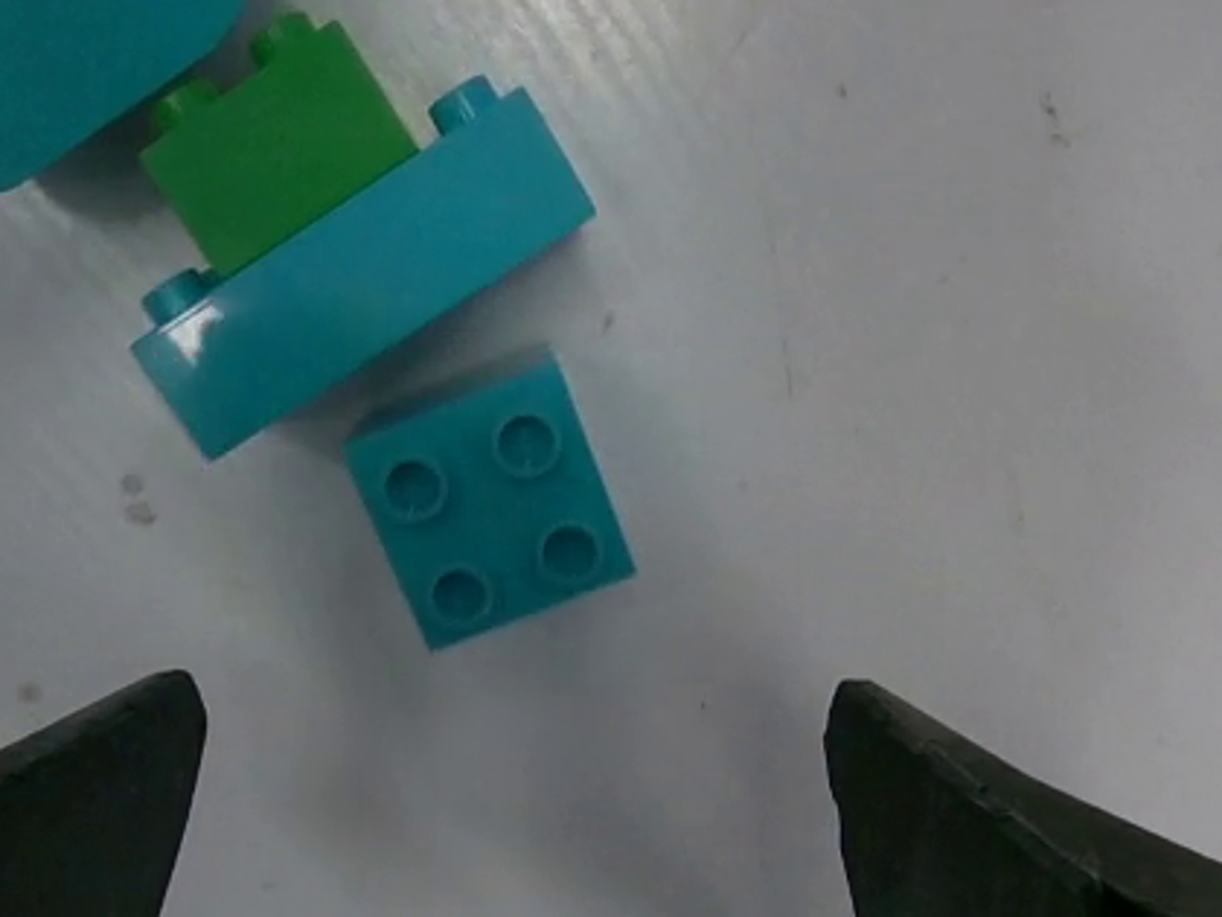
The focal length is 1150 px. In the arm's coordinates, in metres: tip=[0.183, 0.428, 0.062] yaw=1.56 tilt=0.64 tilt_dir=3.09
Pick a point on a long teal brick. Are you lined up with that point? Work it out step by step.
Long teal brick: at (368, 278)
Where the gripper would land, going straight down: (512, 601)
Offset right in the image: about -0.019 m
Offset up in the image: about 0.054 m
Image right, in the arm's axes = (cos(yaw), sin(yaw)) = (cos(1.56), sin(1.56)) = (0.011, 1.000)
Image up, in the arm's axes = (-sin(yaw), cos(yaw)) = (-1.000, 0.011)
Move = offset right * image right + offset up * image up = -0.019 * (0.011, 1.000) + 0.054 * (-1.000, 0.011) = (-0.054, -0.018) m
Target = tip + move = (0.183, 0.428) + (-0.054, -0.018) = (0.129, 0.410) m
Distance to move = sqrt((-0.054)^2 + (-0.018)^2) = 0.057 m
Lined up (within 0.02 m)? 0.057 >= 0.02, so no
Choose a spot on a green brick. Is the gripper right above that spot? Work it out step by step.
Green brick: at (280, 138)
Where the gripper would land, going straight down: (512, 601)
Offset right in the image: about -0.029 m
Offset up in the image: about 0.072 m
Image right, in the arm's axes = (cos(yaw), sin(yaw)) = (cos(1.56), sin(1.56)) = (0.011, 1.000)
Image up, in the arm's axes = (-sin(yaw), cos(yaw)) = (-1.000, 0.011)
Move = offset right * image right + offset up * image up = -0.029 * (0.011, 1.000) + 0.072 * (-1.000, 0.011) = (-0.072, -0.028) m
Target = tip + move = (0.183, 0.428) + (-0.072, -0.028) = (0.111, 0.400) m
Distance to move = sqrt((-0.072)^2 + (-0.028)^2) = 0.077 m
Lined up (within 0.02 m)? 0.077 >= 0.02, so no
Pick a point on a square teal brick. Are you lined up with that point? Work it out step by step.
Square teal brick: at (490, 534)
Where the gripper would land, going straight down: (512, 601)
Offset right in the image: about -0.002 m
Offset up in the image: about 0.021 m
Image right, in the arm's axes = (cos(yaw), sin(yaw)) = (cos(1.56), sin(1.56)) = (0.011, 1.000)
Image up, in the arm's axes = (-sin(yaw), cos(yaw)) = (-1.000, 0.011)
Move = offset right * image right + offset up * image up = -0.002 * (0.011, 1.000) + 0.021 * (-1.000, 0.011) = (-0.021, -0.002) m
Target = tip + move = (0.183, 0.428) + (-0.021, -0.002) = (0.162, 0.426) m
Distance to move = sqrt((-0.021)^2 + (-0.002)^2) = 0.021 m
Lined up (within 0.02 m)? 0.021 >= 0.02, so no
